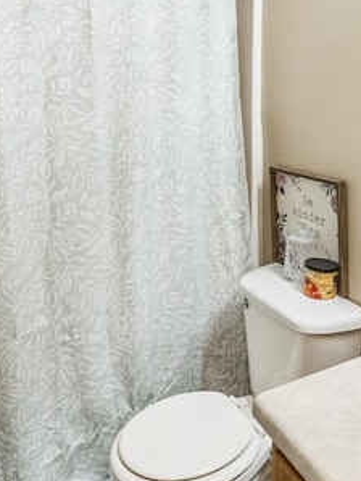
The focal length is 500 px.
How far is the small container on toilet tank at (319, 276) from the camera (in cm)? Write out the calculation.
Opposite edges: (321, 257), (321, 299)
Actual size ≈ 12.5 cm
Apparent size = 299 - 257 = 42 px
Depth = focal length * actual size / apparent size = 500 * 12.5 / 42 = 148.8 cm
